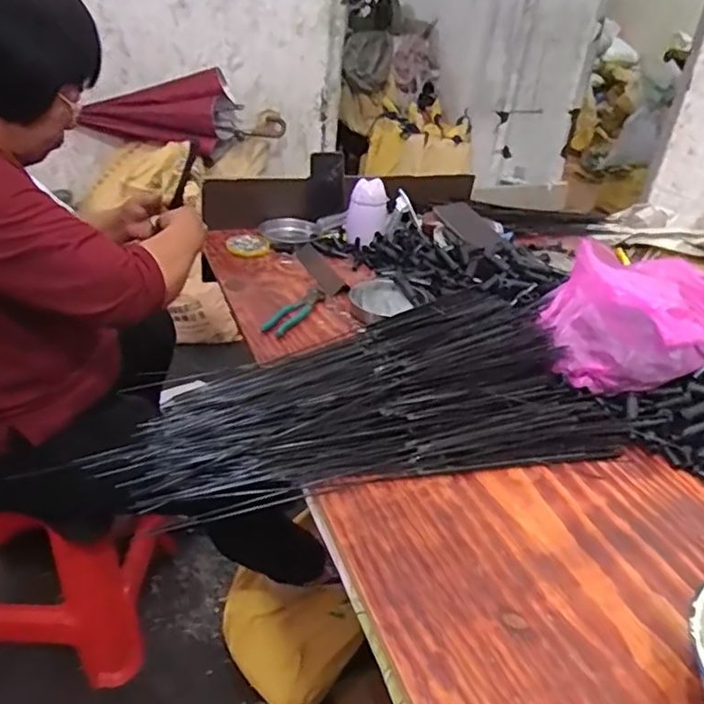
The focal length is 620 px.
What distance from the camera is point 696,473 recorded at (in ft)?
2.45

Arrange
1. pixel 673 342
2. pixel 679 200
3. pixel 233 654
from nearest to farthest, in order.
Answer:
pixel 673 342 < pixel 233 654 < pixel 679 200

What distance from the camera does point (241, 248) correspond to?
3.995 ft

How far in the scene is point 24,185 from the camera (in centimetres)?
73.4

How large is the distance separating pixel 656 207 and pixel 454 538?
1.90 meters

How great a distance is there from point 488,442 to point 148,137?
1871 mm

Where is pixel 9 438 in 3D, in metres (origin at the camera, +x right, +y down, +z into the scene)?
(-0.480, 0.121, 0.864)

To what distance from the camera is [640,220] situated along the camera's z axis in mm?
2135

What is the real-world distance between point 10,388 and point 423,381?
56.2 cm

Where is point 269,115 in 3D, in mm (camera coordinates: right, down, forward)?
(-313, -894, 2354)

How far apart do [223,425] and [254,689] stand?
74.0cm

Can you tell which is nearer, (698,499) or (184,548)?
(698,499)

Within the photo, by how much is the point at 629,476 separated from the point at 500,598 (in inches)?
10.37

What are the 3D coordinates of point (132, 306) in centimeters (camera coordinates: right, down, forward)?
(-28.1, -5.8, 79.2)

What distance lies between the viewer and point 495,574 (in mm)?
595

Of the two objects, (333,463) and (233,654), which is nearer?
(333,463)

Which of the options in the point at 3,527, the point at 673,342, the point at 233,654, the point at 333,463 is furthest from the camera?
the point at 3,527

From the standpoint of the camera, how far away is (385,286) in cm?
107.7

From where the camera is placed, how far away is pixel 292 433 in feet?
2.33

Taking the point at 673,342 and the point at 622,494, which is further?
the point at 673,342

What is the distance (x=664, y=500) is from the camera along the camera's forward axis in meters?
0.70

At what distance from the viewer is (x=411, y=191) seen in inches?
53.57

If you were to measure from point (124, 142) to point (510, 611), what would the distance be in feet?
7.19
